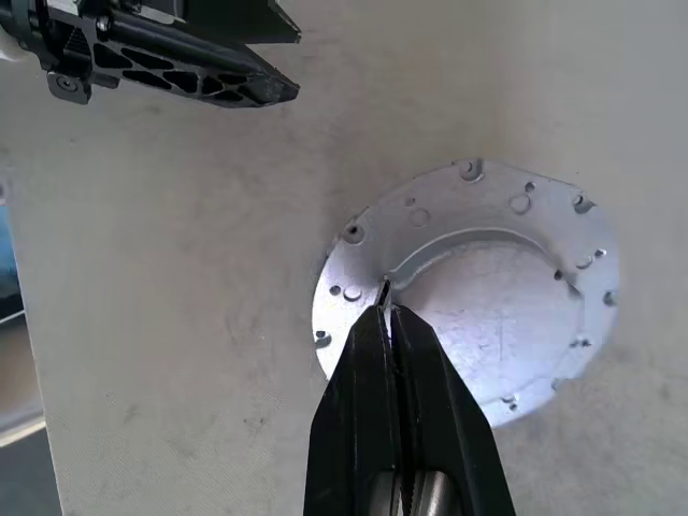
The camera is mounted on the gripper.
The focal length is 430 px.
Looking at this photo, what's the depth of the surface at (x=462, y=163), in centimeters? 12.3 centimeters
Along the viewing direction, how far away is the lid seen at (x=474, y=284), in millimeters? 112 millimeters
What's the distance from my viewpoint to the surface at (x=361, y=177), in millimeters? 228 millimeters
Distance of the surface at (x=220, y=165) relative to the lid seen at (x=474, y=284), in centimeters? 16.7 centimeters
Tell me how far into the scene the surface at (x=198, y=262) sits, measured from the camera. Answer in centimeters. 21.3 centimeters
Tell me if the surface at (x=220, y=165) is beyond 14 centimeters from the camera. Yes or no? Yes
